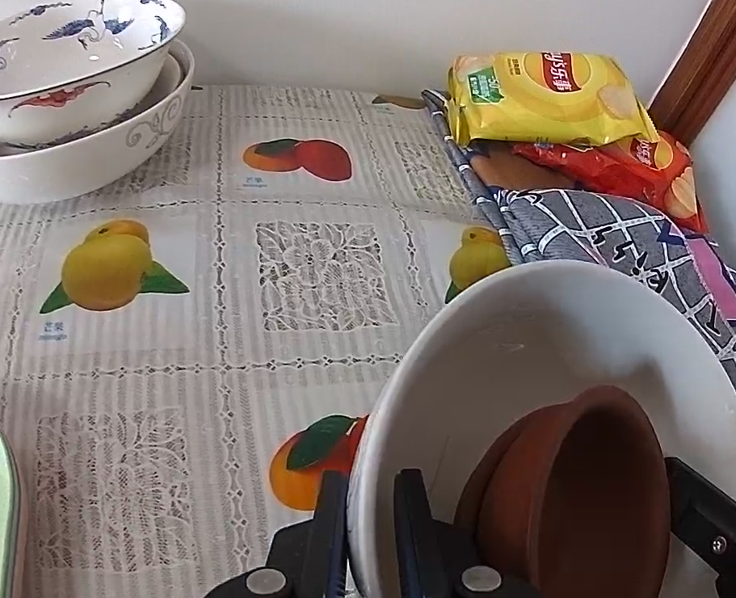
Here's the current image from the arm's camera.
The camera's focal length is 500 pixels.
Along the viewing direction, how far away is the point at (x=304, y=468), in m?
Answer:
0.228
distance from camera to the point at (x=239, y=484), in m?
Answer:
0.214
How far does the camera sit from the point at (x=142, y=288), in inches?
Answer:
10.4
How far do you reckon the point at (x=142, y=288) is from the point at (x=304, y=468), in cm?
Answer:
13.8
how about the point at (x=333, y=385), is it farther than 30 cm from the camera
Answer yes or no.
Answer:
No
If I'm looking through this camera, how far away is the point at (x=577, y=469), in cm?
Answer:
11.8
